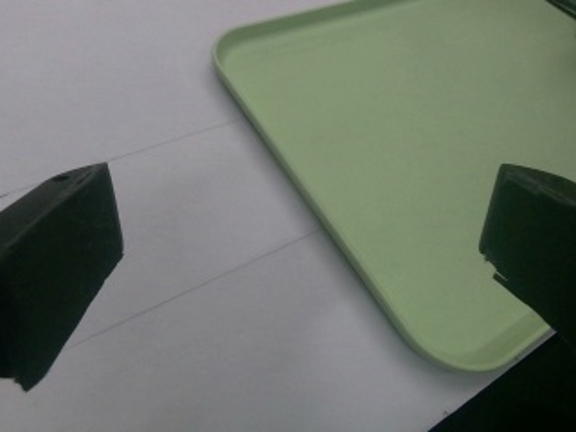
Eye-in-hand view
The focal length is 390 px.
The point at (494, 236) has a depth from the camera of 8.7 cm.
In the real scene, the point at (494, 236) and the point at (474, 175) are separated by 18.7 cm, point to point.
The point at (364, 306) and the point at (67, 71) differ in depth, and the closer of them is the point at (364, 306).
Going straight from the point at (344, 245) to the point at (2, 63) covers 24.7 cm.
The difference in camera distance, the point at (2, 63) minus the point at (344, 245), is 3.9 cm.
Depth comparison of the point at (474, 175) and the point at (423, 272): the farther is the point at (474, 175).
